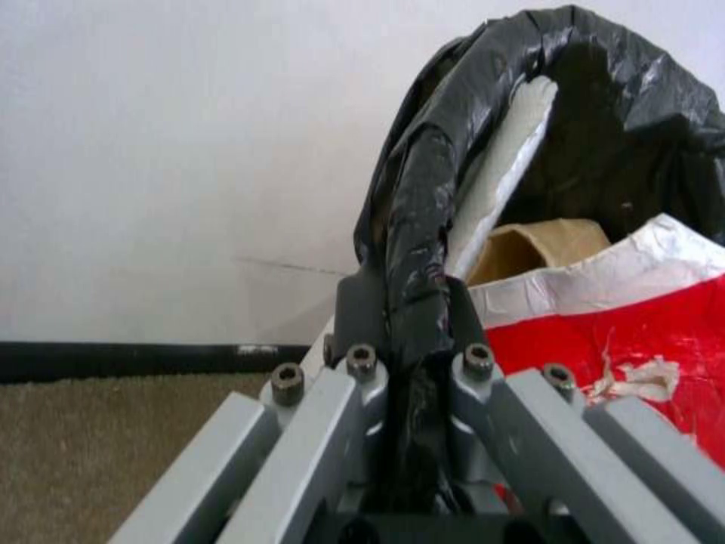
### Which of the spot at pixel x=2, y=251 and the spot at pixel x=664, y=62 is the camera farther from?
the spot at pixel x=2, y=251

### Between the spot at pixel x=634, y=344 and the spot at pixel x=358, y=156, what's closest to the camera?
the spot at pixel x=634, y=344

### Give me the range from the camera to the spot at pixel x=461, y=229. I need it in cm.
12.8 centimetres

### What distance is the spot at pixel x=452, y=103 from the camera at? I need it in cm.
11.3 centimetres

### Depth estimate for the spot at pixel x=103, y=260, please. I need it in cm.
30.8 centimetres

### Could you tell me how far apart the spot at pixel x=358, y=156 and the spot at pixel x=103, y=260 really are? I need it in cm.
22.6 centimetres

